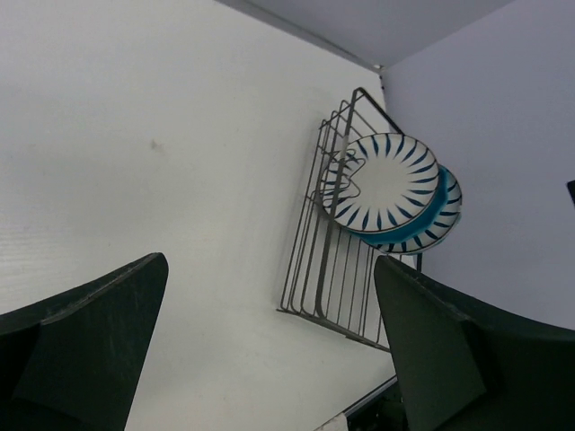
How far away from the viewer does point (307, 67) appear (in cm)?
69.0

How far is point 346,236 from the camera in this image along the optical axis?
67.6 cm

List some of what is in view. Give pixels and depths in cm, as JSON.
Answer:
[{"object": "dish rack", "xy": [327, 270], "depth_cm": 62.2}, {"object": "teal plate", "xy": [441, 215], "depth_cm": 57.3}, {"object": "white striped plate", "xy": [384, 180], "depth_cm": 60.6}]

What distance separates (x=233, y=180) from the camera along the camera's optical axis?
520 mm

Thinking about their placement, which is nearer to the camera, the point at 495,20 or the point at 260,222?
the point at 260,222

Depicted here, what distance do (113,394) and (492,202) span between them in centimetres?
86.1

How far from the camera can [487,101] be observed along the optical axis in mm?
780

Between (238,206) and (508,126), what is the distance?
62.8 cm

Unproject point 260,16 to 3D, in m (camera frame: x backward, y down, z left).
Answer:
(-0.637, -0.374, 0.044)

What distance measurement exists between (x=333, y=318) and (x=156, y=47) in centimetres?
50.0

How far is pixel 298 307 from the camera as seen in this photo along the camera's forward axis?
1.848 ft

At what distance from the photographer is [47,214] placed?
352 mm

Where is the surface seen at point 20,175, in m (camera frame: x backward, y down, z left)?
(-0.343, -0.045, 0.261)

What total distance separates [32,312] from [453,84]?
0.947 m

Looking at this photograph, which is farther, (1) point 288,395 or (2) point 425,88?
(2) point 425,88

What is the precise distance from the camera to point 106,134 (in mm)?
405

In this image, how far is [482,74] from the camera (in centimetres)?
78.5

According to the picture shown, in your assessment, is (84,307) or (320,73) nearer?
(84,307)
